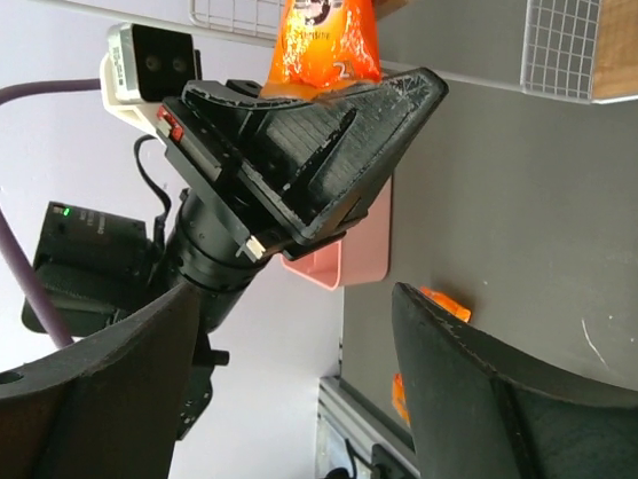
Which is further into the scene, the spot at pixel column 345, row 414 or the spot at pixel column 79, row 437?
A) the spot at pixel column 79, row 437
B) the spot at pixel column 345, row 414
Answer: B
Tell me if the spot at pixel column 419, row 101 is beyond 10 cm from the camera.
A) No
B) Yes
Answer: B
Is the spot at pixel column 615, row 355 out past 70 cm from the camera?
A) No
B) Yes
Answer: A
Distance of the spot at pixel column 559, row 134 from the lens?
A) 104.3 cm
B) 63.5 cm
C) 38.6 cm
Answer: C
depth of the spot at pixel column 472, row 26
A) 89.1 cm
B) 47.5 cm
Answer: B
